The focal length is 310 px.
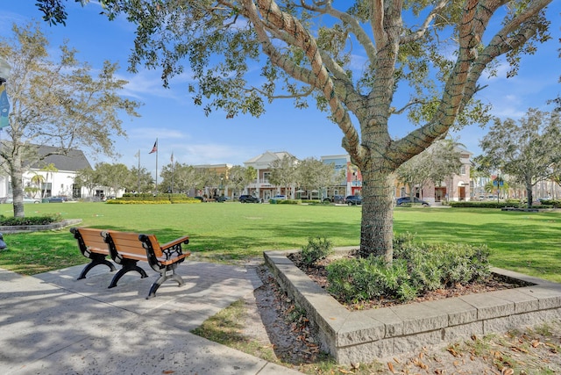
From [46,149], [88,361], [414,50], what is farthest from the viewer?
[46,149]

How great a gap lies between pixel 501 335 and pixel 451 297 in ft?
1.86

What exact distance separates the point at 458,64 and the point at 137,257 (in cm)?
497

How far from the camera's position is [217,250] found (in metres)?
7.92

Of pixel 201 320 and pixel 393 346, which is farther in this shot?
pixel 201 320

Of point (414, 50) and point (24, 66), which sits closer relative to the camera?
point (414, 50)

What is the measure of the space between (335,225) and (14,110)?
549 inches

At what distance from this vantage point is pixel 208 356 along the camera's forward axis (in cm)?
279

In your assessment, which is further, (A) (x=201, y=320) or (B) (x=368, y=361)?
(A) (x=201, y=320)

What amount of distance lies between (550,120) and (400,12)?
96.1ft

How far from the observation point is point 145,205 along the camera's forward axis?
35406mm

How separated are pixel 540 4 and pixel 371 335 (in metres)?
4.37

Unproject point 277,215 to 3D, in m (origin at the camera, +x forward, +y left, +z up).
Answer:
(20.11, 0.20, -1.84)

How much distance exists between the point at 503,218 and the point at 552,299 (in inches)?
752

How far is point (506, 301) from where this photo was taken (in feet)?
10.8

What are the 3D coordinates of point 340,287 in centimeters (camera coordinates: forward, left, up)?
(356, -70, -116)

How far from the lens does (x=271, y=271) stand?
5637 mm

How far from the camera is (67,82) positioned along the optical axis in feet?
41.0

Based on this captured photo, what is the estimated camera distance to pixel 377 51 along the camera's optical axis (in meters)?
5.03

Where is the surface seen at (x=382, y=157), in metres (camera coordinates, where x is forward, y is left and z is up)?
(4.61, -1.53, 0.45)

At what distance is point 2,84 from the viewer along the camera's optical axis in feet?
13.9

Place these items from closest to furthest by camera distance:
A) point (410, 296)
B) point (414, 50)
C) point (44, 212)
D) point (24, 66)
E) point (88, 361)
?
point (88, 361), point (410, 296), point (414, 50), point (24, 66), point (44, 212)

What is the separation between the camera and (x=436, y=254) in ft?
14.8
